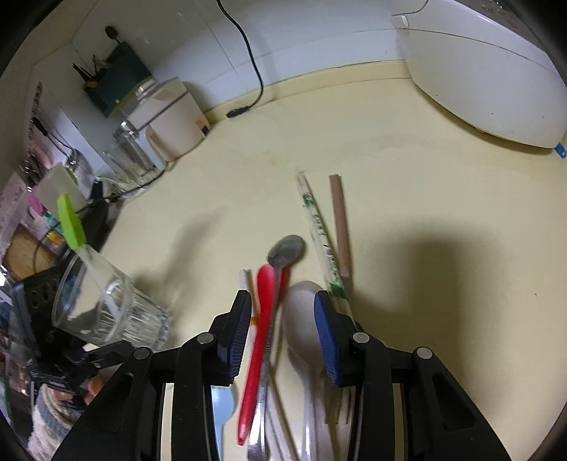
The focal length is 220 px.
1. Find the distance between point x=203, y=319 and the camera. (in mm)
181 mm
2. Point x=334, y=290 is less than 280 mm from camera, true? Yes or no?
Yes
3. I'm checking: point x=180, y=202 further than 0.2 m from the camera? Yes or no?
Yes
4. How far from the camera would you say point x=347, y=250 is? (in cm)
16.2 cm
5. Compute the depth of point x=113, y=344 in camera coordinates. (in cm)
12.4 cm
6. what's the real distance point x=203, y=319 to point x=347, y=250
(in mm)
138 mm
